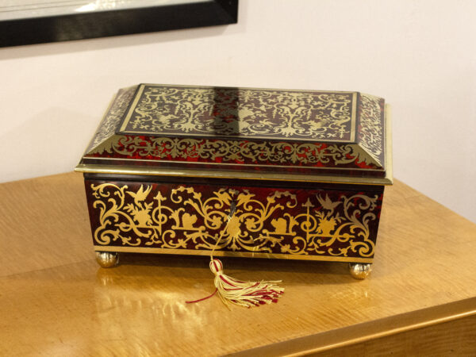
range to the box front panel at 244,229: 0.881 m
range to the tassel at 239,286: 0.878 m
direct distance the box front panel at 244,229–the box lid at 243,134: 0.094 m
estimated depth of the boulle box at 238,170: 0.853 m
